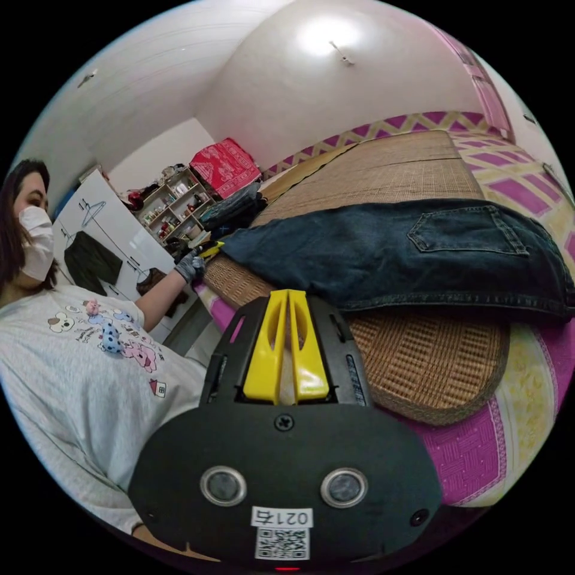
From the look of it, the surface at (x=256, y=208) is 86.3cm from the camera.
In this image, the depth of the surface at (x=286, y=154) is roughly 228.1cm.
From where the picture was taken, the surface at (x=339, y=235) is about 34.2cm away.
Of the surface at (x=417, y=300) and the surface at (x=369, y=197), the one nearer the lens is the surface at (x=417, y=300).
The estimated depth of the surface at (x=387, y=218) from the camera is 30.6cm.
Relative to the camera, the surface at (x=247, y=149) sits at a depth of 256.0cm.
A straight line from the surface at (x=256, y=208) to the surface at (x=387, y=218) would be 74.6cm long.
The surface at (x=247, y=149) lies at a distance from the surface at (x=339, y=235) of about 359.8cm.
